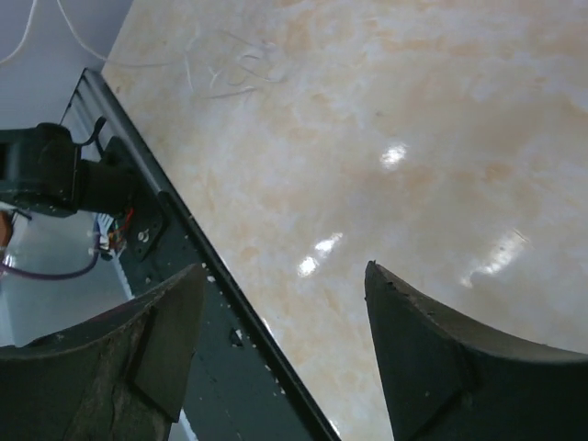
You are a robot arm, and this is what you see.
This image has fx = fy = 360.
Operator: Report the point-to-point distance between the point at column 441, row 286 and the point at column 52, row 188. (Unit: centimetres)
Robot: The Euclidean distance from the point at column 441, row 286 to the point at column 52, row 188 measures 37.0cm.
Operator: So how far away from us is the point at column 86, row 209 in this picture? (Unit: centimetres)
Robot: The point at column 86, row 209 is at a depth of 42.3cm.
Operator: Tell me how far into the scene the point at column 522, row 170 sits, measured from the camera. (Unit: centimetres)
Robot: The picture puts the point at column 522, row 170 at a depth of 21.2cm.
